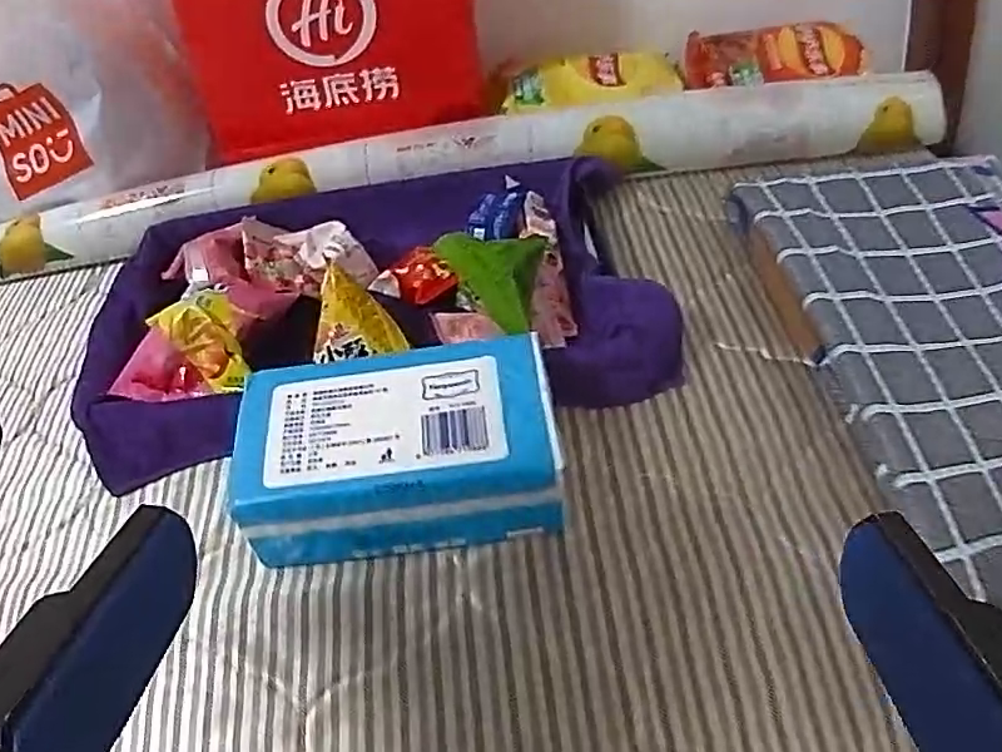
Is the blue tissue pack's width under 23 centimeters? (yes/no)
Yes.
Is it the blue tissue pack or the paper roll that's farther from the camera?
The paper roll.
